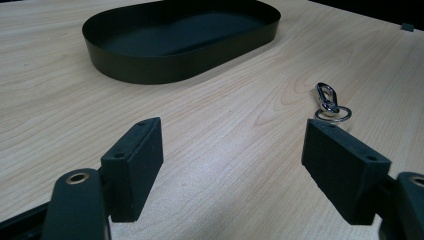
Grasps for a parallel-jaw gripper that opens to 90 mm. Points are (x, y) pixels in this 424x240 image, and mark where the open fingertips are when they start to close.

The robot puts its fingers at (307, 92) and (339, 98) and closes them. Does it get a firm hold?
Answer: Yes

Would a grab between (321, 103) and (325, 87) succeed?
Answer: No

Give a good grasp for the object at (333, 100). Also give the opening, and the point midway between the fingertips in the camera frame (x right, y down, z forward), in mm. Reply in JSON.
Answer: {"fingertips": [[314, 82], [339, 137]], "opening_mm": 84, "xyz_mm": [112, -14, 214]}

